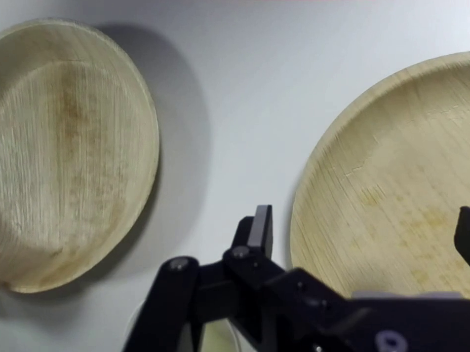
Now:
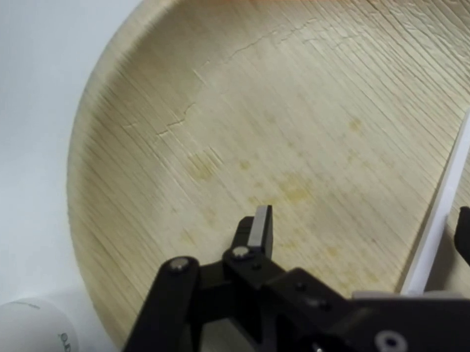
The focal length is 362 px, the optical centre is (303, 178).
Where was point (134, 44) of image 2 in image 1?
[343, 120]
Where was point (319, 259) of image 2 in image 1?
[450, 269]
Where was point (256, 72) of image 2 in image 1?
[413, 138]
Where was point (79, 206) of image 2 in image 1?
[296, 216]
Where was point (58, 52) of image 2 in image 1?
[281, 119]
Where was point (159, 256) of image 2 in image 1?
[334, 255]
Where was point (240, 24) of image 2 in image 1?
[406, 108]
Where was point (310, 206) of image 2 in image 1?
[445, 231]
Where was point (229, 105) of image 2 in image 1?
[393, 158]
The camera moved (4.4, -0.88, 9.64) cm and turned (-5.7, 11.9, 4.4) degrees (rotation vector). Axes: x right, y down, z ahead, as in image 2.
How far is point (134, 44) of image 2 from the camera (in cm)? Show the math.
In image 1: (343, 120)
Lens distortion: small
Corrected for the turn = (343, 120) rotated by (5.7, -11.9, -4.4) degrees = (262, 82)
Disparity in x = 262 − 134 = 128 px
Pixels from centre = 262 − 303 = -41 px
Depth = (focal length × move right − pixels from centre × move ahead) ÷ disparity = (362 × 4.4 − (-41) × 9.64) ÷ 128 = (1592.8 − (-395.24)) ÷ 128 = 1988.04 ÷ 128 = 15.5 cm
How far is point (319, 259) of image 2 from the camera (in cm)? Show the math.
In image 1: (450, 269)
Lens distortion: small
Corrected for the turn = (450, 269) rotated by (5.7, -11.9, -4.4) degrees = (371, 219)
Disparity in x = 371 − 319 = 52 px
Pixels from centre = 371 − 303 = 68 px
Depth = (focal length × move right − pixels from centre × move ahead) ÷ disparity = (362 × 4.4 − 68 × 9.64) ÷ 52 = (1592.8 − 655.52) ÷ 52 = 937.28 ÷ 52 = 18.0 cm
